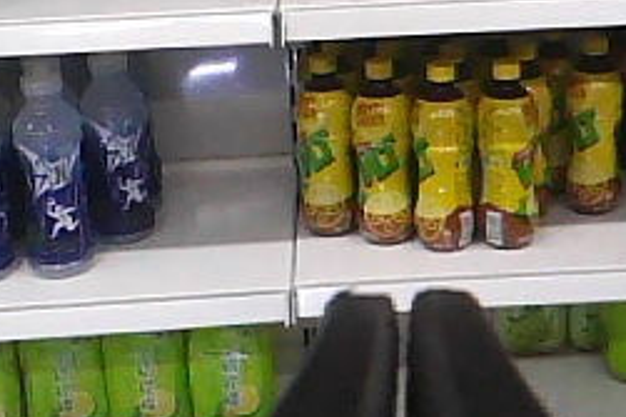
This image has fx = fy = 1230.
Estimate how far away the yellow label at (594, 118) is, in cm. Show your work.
Actual span ≈ 10.6 cm
Opposite edges: (594, 76), (594, 186)
Span in pixels = 186 - 76 = 110 px
Distance from the camera = focal length * actual span / span in pixels = 1230 * 10.6 / 110 = 118.5 cm
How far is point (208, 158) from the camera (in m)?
1.606
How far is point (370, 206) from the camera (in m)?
1.344
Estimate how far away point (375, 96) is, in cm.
130.9
